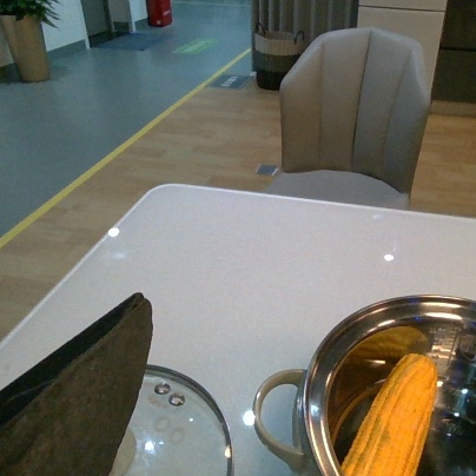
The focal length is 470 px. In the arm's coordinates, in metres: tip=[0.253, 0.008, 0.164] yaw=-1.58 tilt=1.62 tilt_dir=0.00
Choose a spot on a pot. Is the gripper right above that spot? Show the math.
Pot: at (325, 378)
Spot straight below the gripper: below the image
Offset right in the image ≈ 0.015 m
Offset up in the image ≈ 0.179 m
Image right, in the arm's axes = (cos(yaw), sin(yaw)) = (cos(-1.58), sin(-1.58)) = (-0.009, -1.000)
Image up, in the arm's axes = (-sin(yaw), cos(yaw)) = (1.000, -0.009)
Move = offset right × image right + offset up × image up = 0.015 × (-0.009, -1.000) + 0.179 × (1.000, -0.009) = (0.179, -0.017) m
Target = tip + move = (0.253, 0.008) + (0.179, -0.017) = (0.432, -0.009) m
Distance to move = √(0.179² + (-0.017)²) = 0.180 m
Lined up (within 0.02 m)? 0.180 ≥ 0.02, so no
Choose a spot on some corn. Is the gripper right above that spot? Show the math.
Corn: at (395, 422)
Spot straight below the gripper: below the image
Offset right in the image ≈ 0.065 m
Offset up in the image ≈ 0.150 m
Image right, in the arm's axes = (cos(yaw), sin(yaw)) = (cos(-1.58), sin(-1.58)) = (-0.009, -1.000)
Image up, in the arm's axes = (-sin(yaw), cos(yaw)) = (1.000, -0.009)
Move = offset right × image right + offset up × image up = 0.065 × (-0.009, -1.000) + 0.150 × (1.000, -0.009) = (0.149, -0.066) m
Target = tip + move = (0.253, 0.008) + (0.149, -0.066) = (0.402, -0.058) m
Distance to move = √(0.149² + (-0.066)²) = 0.163 m
Lined up (within 0.02 m)? 0.163 ≥ 0.02, so no
